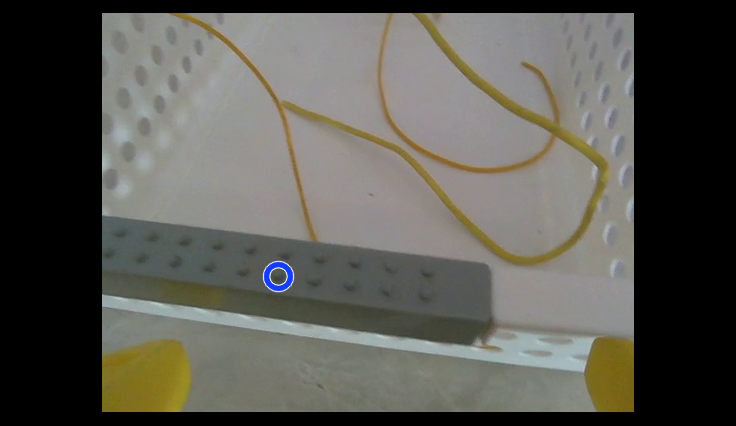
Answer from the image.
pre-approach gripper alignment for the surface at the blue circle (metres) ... 0.019 left, 0.033 up
